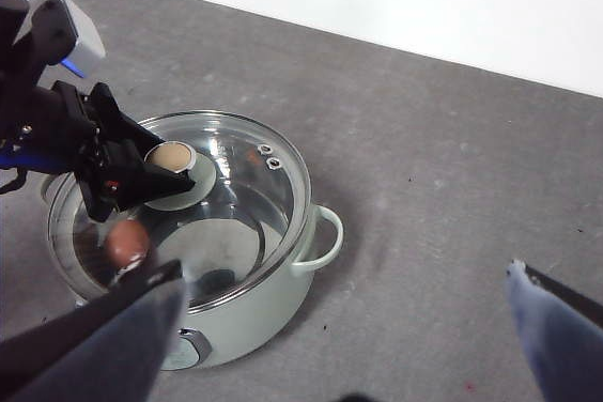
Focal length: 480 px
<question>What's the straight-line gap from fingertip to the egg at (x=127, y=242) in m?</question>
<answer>0.437 m</answer>
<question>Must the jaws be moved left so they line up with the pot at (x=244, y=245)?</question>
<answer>yes</answer>
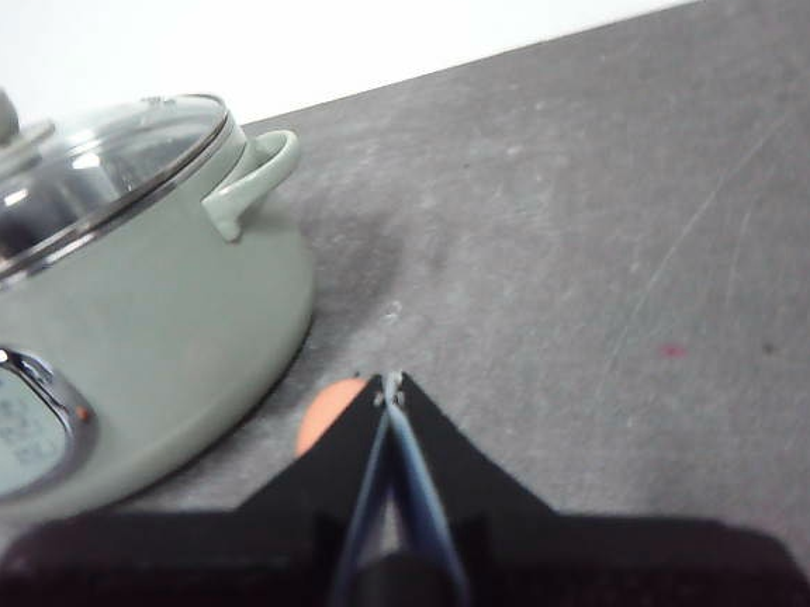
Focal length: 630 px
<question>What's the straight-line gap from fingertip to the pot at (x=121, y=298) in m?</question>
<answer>0.182 m</answer>
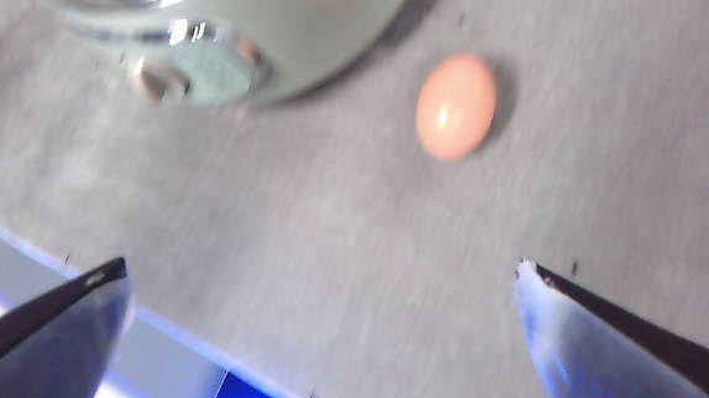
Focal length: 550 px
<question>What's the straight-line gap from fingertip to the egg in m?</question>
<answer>0.197 m</answer>
